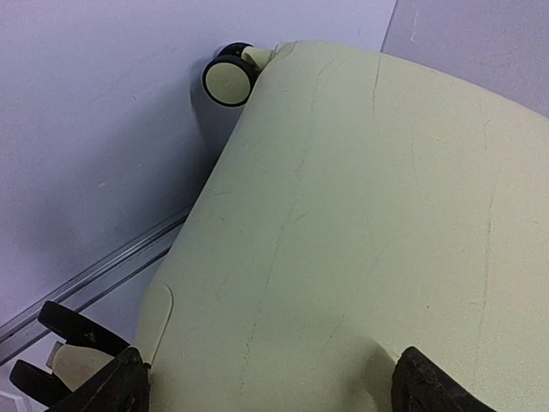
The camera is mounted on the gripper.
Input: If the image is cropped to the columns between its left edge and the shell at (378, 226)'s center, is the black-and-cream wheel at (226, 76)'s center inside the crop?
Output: yes
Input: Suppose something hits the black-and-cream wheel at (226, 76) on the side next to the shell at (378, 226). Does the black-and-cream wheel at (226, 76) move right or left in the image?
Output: left
